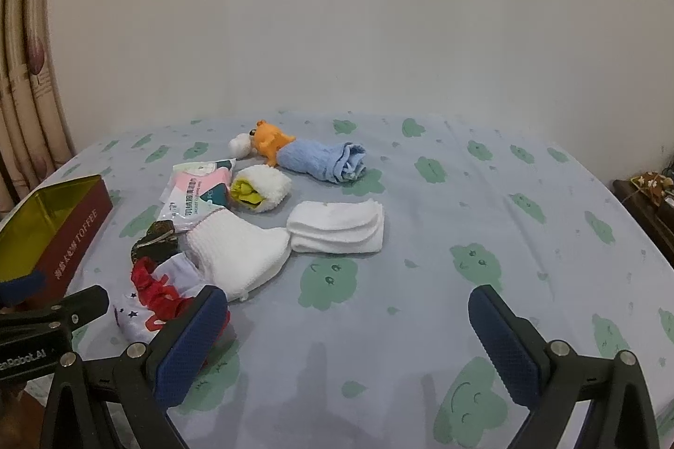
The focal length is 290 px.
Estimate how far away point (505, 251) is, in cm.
24.9
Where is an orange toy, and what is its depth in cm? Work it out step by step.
Pixel: (271, 137)
Opposite edges: (259, 155), (278, 128)
Span in the image = √((278 − 259)² + (155 − 128)²) = 33 px
Real span ≈ 4.5 cm
Depth = focal length × real span ÷ span in the image = 290 × 4.5 ÷ 33 = 39.5 cm
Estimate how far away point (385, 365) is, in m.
0.165
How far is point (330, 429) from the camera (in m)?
0.128
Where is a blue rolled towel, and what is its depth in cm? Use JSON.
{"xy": [322, 160], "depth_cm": 34.7}
